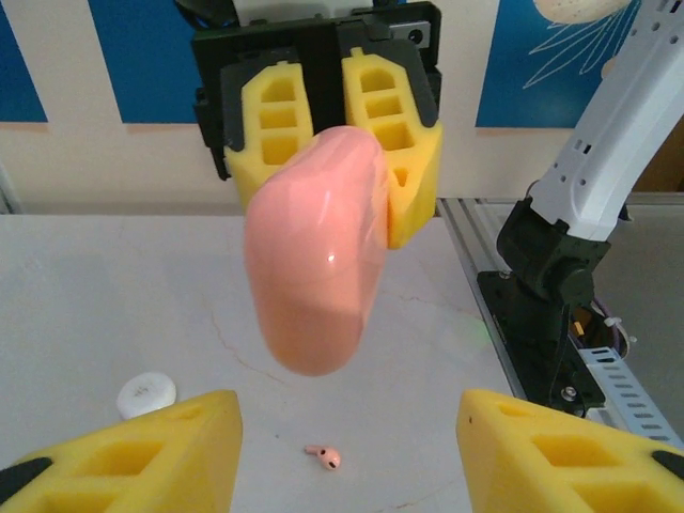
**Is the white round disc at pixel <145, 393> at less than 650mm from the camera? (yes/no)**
Yes.

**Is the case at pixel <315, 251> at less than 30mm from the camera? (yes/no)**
No.

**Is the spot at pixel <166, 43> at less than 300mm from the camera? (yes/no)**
No.

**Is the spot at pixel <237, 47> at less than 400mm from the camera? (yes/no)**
Yes.

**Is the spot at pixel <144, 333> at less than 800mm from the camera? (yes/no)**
Yes.

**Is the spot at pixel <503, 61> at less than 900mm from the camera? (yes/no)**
Yes.

